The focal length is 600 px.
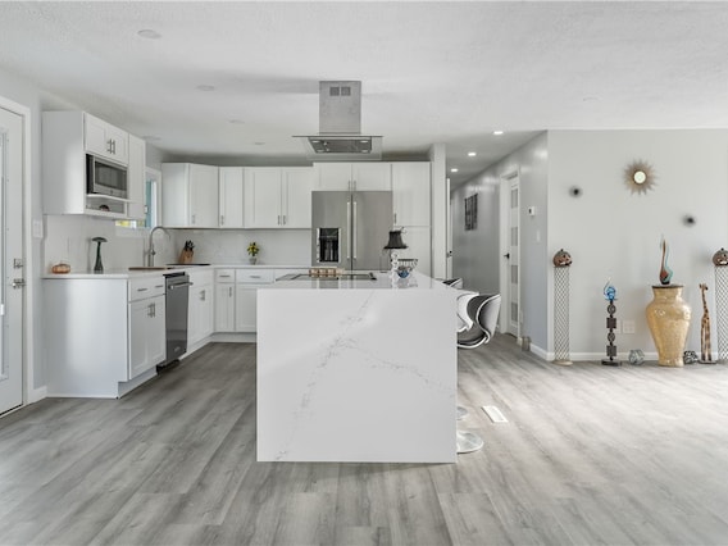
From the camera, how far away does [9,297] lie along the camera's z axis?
399 cm

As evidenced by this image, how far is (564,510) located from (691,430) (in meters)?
1.65

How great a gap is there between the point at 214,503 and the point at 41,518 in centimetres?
68

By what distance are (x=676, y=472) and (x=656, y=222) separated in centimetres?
374

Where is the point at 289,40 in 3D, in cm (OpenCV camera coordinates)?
(-43, -133, 341)

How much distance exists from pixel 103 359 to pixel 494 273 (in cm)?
557

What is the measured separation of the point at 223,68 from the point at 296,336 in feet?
6.50

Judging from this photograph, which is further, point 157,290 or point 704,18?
point 157,290

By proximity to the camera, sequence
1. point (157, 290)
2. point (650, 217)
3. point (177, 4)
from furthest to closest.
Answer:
point (650, 217)
point (157, 290)
point (177, 4)

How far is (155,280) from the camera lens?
5061 millimetres

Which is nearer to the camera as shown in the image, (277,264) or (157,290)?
(157,290)

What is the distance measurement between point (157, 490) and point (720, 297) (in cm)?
573

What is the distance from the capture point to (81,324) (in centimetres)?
444

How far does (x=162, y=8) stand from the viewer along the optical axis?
9.66ft

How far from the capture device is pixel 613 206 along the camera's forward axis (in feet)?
20.0

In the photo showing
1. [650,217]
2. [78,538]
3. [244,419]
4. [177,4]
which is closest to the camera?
[78,538]

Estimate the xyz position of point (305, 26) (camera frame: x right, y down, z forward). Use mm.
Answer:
(-314, -1323, 3197)

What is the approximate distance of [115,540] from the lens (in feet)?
7.16

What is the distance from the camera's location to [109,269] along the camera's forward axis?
5.58 metres

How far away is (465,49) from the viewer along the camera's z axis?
3587 mm

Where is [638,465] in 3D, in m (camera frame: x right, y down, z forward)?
(1.38, 0.97, 3.05)

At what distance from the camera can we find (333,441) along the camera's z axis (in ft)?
10.1

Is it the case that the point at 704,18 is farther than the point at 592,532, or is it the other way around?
the point at 704,18
